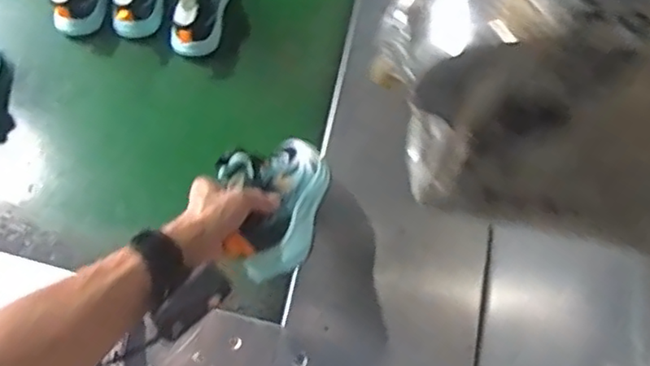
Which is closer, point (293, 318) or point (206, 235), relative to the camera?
point (206, 235)

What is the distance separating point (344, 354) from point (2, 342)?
470 mm

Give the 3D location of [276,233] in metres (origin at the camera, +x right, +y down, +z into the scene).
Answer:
(-0.055, 0.054, 0.678)

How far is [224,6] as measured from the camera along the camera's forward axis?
3.157 ft

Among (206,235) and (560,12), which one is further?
(206,235)

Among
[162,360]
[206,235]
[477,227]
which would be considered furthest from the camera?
[477,227]

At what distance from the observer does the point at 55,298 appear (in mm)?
458

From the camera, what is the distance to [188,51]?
922 mm

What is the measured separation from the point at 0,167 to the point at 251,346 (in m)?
0.453

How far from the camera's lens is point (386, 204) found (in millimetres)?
894

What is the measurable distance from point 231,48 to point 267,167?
0.340 meters

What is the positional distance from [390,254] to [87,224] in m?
0.426

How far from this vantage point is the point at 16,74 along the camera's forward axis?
0.925 m

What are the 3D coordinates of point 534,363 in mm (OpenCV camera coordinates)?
(238, 206, 771)

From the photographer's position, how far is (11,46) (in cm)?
93.9

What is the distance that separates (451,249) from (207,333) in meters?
0.339

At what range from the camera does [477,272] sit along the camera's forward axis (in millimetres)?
845

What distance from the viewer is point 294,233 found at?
0.677 m

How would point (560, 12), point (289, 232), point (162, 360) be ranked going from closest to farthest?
point (560, 12) → point (289, 232) → point (162, 360)

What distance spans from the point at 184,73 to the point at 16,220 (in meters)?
0.327

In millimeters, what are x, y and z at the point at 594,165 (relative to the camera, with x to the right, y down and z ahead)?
(133, -10, 329)

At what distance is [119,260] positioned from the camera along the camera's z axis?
511mm

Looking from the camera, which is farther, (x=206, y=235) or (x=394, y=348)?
(x=394, y=348)
